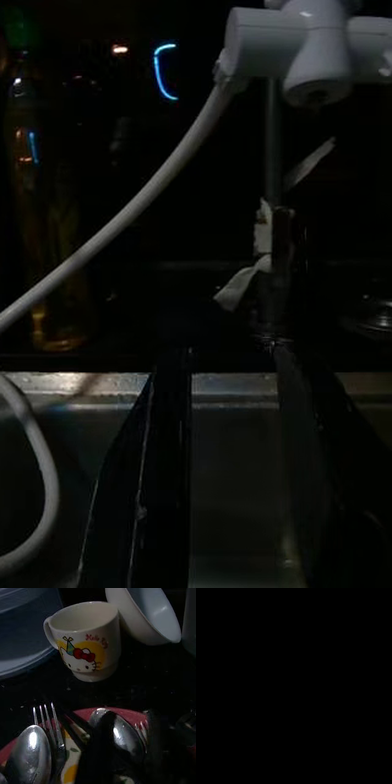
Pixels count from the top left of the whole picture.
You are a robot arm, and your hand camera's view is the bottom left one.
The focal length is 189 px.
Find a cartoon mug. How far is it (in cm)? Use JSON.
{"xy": [86, 639], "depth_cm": 21.1}
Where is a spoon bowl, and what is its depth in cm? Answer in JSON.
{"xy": [125, 736], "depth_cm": 15.6}
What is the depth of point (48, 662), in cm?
31.8
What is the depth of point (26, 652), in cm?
30.4
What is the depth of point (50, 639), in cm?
26.7
